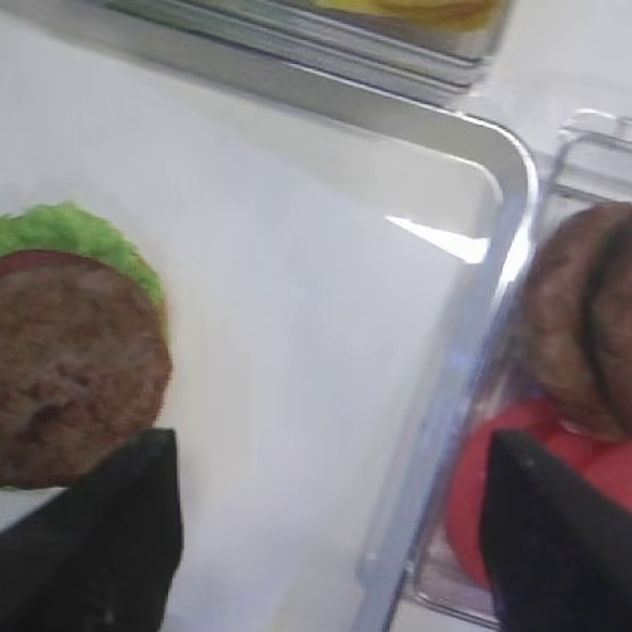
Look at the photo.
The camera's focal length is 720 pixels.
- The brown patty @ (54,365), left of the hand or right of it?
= left
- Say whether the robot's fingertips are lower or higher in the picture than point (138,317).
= lower
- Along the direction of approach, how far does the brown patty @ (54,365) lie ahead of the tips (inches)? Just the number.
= 6.2
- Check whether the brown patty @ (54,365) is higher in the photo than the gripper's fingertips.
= yes
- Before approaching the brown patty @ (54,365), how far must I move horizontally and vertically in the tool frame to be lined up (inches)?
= left: 4.3, down: 1.9
